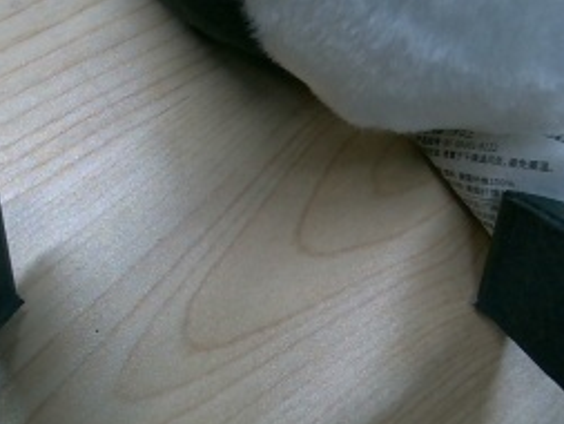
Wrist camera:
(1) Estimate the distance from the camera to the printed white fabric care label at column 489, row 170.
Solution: 0.095m
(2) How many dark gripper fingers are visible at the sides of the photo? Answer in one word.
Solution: Two
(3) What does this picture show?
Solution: A close view of a light wood-grain surface with a fluffy white object and a white printed label at the upper right, and dark gripper fingers at the left and right edges.
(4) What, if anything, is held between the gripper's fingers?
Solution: Nothing
